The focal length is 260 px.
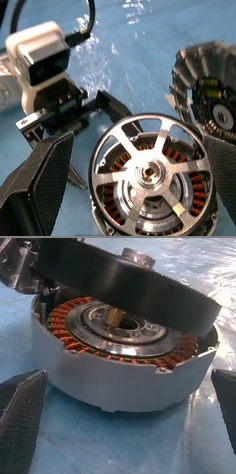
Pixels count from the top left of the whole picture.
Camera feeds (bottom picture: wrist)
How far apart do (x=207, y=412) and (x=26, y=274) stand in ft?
0.345

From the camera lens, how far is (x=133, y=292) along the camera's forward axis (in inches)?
3.31

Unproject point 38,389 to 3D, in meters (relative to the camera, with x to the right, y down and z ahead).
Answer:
(-0.029, 0.012, 0.092)

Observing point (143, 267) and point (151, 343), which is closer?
point (143, 267)

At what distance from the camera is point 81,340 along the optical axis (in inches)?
4.34

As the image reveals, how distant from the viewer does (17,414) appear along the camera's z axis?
7.1cm

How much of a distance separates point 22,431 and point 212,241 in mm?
615

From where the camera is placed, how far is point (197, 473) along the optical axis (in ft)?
0.312

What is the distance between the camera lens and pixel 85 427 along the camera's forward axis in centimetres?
10.5

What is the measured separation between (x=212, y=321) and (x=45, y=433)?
79 mm

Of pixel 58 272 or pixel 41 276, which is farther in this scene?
pixel 41 276

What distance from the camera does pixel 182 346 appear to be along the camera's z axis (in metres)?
0.123

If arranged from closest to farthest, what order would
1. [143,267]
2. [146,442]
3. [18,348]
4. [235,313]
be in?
[143,267] → [146,442] → [18,348] → [235,313]

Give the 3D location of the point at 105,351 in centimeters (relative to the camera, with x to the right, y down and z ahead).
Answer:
(-0.5, -0.2, 10.7)

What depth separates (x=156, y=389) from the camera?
10.4 cm

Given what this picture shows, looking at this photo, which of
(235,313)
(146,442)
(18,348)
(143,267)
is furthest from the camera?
(235,313)

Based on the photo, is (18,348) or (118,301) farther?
(18,348)

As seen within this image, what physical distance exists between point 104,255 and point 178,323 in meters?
0.034

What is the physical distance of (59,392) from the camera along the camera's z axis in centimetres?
12.1

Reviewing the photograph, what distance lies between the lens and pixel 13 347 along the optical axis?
14.4 cm

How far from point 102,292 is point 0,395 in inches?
1.79

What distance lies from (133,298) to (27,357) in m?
0.079

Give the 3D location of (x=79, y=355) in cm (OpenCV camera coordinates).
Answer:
(-1.5, 0.0, 9.8)
